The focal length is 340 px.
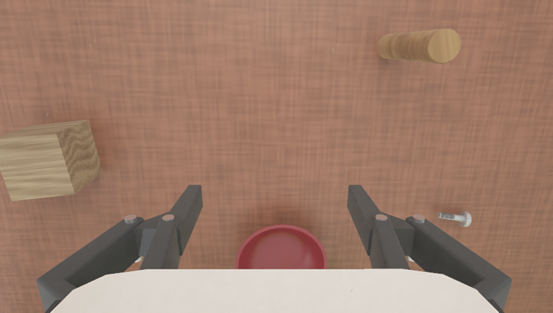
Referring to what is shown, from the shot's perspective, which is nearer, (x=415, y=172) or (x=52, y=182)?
(x=52, y=182)

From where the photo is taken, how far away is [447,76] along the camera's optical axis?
284mm

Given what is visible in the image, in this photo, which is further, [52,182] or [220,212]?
[220,212]

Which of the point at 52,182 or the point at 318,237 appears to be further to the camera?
the point at 318,237

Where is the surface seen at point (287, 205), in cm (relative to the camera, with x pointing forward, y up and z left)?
(31.4, -4.5, -1.1)

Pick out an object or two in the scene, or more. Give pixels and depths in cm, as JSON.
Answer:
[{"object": "cube", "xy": [49, 160], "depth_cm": 24.3}, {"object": "bolt", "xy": [459, 218], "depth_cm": 31.4}, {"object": "bowl", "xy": [282, 250], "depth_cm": 32.3}, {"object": "cylinder", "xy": [421, 45], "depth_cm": 19.8}]

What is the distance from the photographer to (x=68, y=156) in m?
0.25

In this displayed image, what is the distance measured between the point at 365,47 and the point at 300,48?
2.08 inches

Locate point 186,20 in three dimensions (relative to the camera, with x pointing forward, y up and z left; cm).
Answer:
(26.2, 10.5, 7.0)

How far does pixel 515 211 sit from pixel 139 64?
0.37m

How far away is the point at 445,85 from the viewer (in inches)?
11.25

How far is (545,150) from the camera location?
1.011 ft

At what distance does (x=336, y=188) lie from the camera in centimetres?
31.0

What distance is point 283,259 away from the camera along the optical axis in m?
0.33

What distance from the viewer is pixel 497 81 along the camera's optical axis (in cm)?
28.7

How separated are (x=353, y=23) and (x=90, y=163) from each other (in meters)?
0.24

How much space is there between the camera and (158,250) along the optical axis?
0.376ft

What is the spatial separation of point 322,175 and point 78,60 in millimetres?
221
